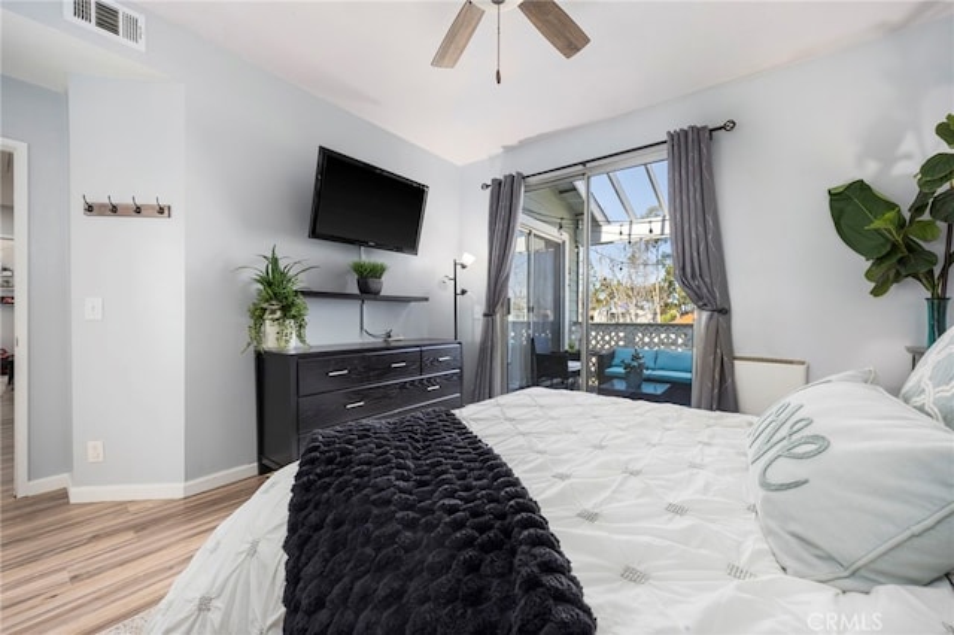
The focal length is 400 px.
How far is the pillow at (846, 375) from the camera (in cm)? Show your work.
Edge pixels: (809, 383), (876, 380)
Physical size ≈ 20.4 cm
Size in the image = √((876 − 809)² + (383 − 380)²) = 67 px
Distance from the camera = focal length × physical size ÷ size in the image = 400 × 20.4 ÷ 67 = 121.8 cm
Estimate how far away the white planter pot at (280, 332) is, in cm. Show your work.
Edge pixels: (262, 338), (297, 338)
Physical size ≈ 21.7 cm
Size in the image = 297 − 262 = 35 px
Distance from the camera = focal length × physical size ÷ size in the image = 400 × 21.7 ÷ 35 = 248.0 cm
